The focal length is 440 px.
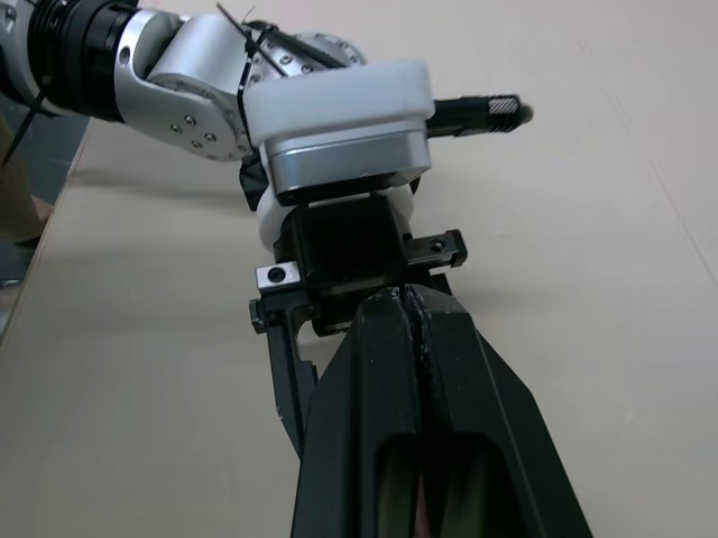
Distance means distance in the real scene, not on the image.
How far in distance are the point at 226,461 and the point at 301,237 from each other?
0.112 m

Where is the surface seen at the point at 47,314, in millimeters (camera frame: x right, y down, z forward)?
(-165, 23, 228)

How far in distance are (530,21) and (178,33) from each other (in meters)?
0.307

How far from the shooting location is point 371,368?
6.4cm

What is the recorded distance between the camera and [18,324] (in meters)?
0.225

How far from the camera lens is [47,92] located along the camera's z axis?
0.677 feet

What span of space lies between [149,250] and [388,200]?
0.160m

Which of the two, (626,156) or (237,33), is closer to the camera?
(237,33)

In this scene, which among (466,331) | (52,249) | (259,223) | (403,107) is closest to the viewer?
(466,331)

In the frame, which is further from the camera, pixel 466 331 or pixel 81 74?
pixel 81 74

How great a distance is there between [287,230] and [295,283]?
2.2 centimetres

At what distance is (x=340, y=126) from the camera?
0.104 metres

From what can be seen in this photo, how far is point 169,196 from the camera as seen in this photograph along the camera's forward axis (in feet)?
0.886

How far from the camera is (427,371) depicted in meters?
0.067

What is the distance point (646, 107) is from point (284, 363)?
0.337 m

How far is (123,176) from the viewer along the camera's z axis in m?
0.278

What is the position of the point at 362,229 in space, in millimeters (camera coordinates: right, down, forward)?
(1, -14, 151)

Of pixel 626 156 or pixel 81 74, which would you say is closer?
pixel 81 74

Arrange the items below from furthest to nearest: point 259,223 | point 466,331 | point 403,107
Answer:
point 259,223
point 403,107
point 466,331

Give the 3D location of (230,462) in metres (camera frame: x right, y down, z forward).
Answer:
(-0.058, 0.085, 0.193)

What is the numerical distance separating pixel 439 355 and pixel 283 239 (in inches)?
4.39

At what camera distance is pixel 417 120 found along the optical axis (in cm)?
10.7

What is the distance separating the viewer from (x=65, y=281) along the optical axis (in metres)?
0.238
